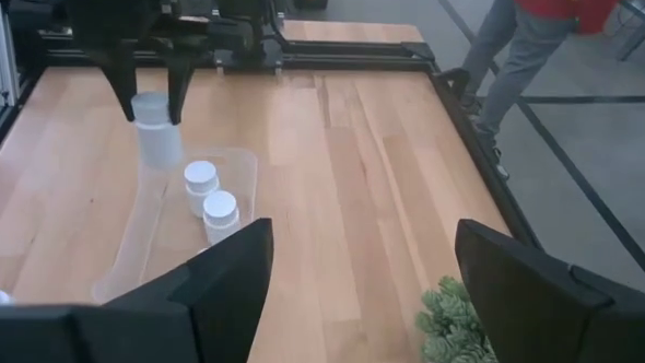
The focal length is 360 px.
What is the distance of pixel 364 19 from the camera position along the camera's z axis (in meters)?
2.762

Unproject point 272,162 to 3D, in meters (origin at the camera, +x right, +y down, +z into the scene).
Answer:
(-0.074, -0.029, 0.534)

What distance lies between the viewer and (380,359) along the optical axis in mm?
373

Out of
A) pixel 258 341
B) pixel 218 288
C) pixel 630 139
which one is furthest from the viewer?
pixel 630 139

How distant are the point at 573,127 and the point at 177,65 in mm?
2552

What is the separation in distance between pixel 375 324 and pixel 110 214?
13.85 inches

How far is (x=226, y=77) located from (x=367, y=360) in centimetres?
52.7

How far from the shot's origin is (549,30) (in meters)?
1.245

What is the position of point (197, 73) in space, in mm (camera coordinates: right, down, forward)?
(-230, -198, 653)

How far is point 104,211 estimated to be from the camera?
1.482 feet

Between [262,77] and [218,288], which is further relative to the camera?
[262,77]

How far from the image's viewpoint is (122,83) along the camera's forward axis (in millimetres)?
302

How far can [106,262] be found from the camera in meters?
0.408

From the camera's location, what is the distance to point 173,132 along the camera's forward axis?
0.347m

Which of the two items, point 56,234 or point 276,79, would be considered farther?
point 276,79

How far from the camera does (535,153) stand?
1.978 m

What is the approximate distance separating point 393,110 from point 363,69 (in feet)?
0.426

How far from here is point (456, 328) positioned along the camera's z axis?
307 millimetres

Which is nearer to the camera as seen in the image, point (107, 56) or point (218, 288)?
point (218, 288)

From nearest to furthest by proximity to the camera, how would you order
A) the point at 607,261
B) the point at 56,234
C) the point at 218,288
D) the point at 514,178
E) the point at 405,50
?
the point at 218,288 < the point at 56,234 < the point at 405,50 < the point at 607,261 < the point at 514,178

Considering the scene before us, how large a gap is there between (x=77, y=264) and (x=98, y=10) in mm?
291

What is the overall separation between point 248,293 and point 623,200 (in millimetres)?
2362

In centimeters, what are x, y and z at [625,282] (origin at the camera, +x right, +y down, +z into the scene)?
(132.7, 44.2, 149.8)
